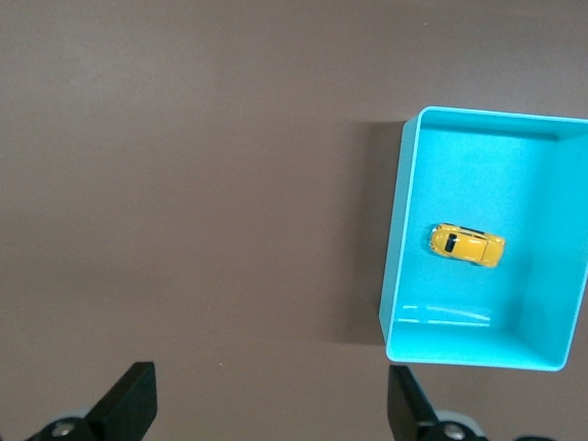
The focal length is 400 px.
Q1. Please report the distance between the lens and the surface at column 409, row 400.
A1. 12 cm

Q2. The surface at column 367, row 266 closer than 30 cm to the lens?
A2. no

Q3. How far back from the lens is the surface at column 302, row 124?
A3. 55 cm

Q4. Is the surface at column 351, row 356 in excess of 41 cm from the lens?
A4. yes

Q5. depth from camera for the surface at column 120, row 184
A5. 57 cm

